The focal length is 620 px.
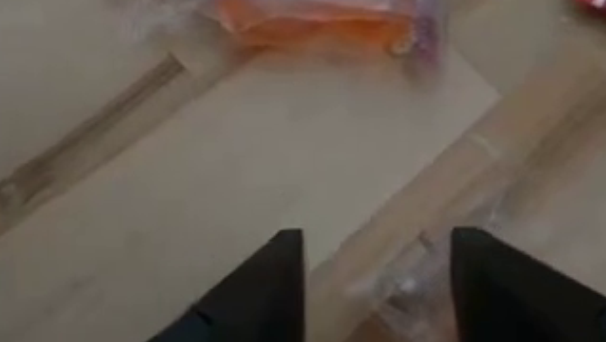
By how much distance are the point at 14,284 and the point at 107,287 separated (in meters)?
0.017

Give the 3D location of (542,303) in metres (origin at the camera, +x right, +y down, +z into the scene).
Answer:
(0.029, 0.016, 0.075)

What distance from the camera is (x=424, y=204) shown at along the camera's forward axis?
0.129m

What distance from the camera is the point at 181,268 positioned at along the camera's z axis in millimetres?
120

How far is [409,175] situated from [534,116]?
3.3cm

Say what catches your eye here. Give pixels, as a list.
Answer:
- clear-wrapped candy [415,278]

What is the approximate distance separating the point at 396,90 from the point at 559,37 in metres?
0.044

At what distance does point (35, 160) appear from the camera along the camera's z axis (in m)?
0.122

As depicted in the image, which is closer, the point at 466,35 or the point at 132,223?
the point at 132,223

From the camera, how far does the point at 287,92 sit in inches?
5.21

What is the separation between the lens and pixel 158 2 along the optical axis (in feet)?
0.440

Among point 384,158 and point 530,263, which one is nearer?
point 530,263

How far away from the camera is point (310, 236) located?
0.407 feet

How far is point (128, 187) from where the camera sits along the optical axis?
123 mm

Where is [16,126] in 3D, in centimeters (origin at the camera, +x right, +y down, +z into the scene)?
(-5.7, -0.9, 12.3)

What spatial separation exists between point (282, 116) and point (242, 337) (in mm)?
69

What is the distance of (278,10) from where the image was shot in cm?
13.2

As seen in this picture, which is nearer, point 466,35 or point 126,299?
point 126,299
